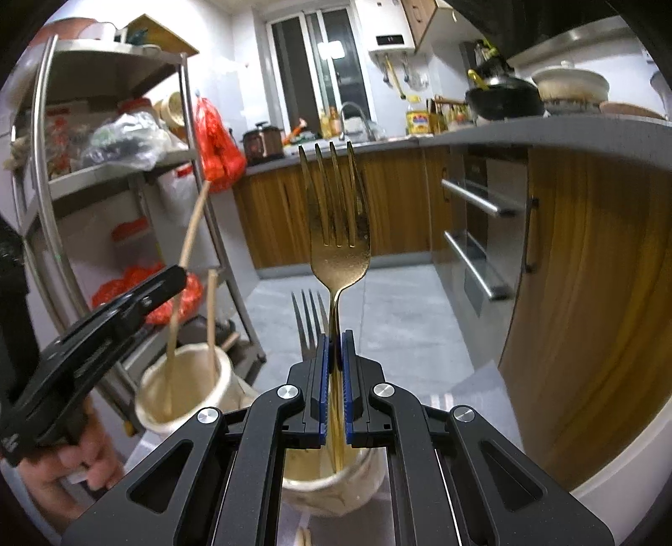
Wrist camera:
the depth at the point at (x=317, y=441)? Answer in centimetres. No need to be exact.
7
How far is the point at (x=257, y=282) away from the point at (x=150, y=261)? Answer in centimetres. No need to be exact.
109
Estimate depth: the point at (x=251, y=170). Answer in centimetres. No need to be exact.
144
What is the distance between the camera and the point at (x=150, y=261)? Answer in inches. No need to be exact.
28
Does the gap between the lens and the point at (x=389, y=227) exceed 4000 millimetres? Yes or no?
No
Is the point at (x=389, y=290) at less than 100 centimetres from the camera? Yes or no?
No
